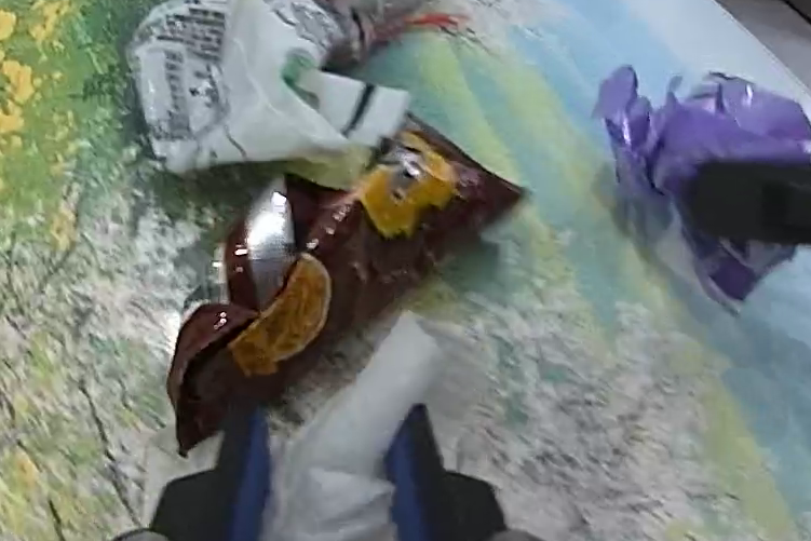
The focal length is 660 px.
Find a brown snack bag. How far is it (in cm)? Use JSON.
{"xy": [372, 240], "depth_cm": 14.9}
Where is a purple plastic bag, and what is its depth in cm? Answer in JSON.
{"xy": [726, 118], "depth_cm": 13.7}
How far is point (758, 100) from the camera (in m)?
0.14
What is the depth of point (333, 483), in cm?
10.5
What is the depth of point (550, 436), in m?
0.15
